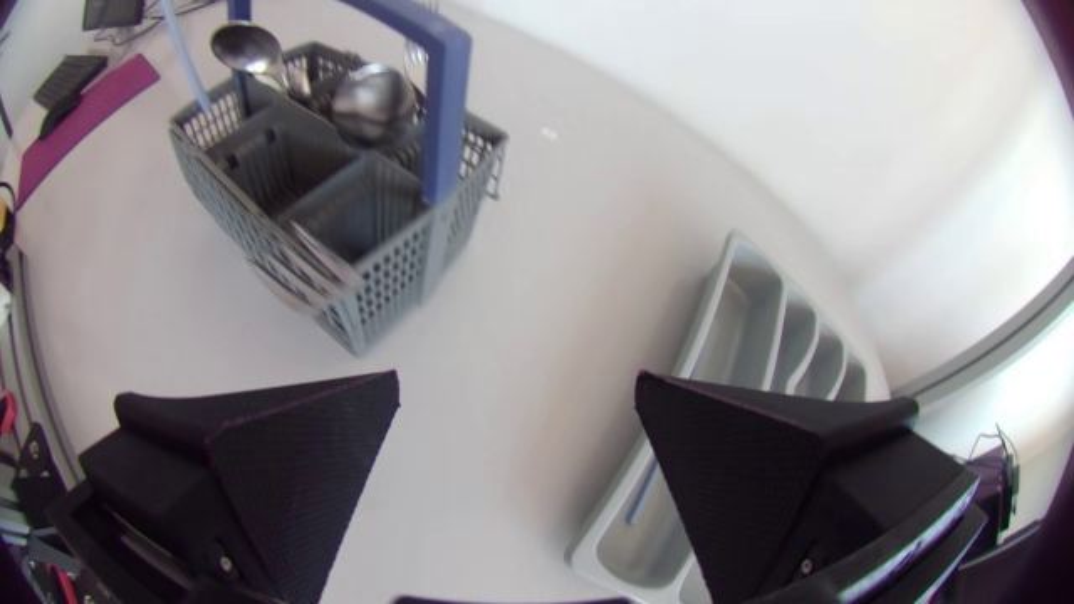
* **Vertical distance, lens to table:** 265mm
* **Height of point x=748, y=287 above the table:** 21mm
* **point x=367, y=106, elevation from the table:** 159mm
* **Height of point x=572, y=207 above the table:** 0mm
